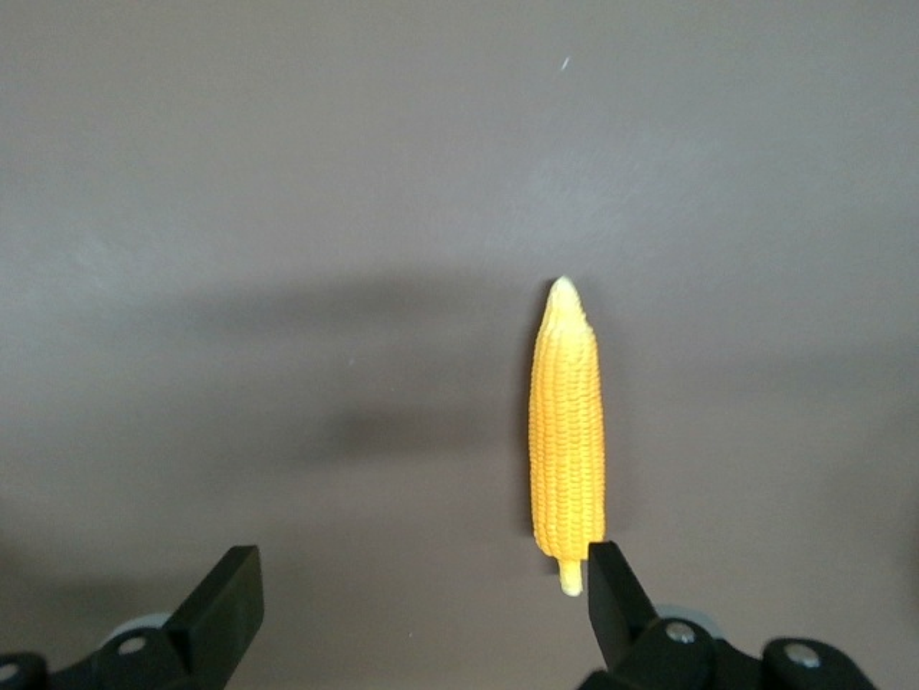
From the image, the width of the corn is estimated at 5 cm.
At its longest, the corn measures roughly 21 cm.
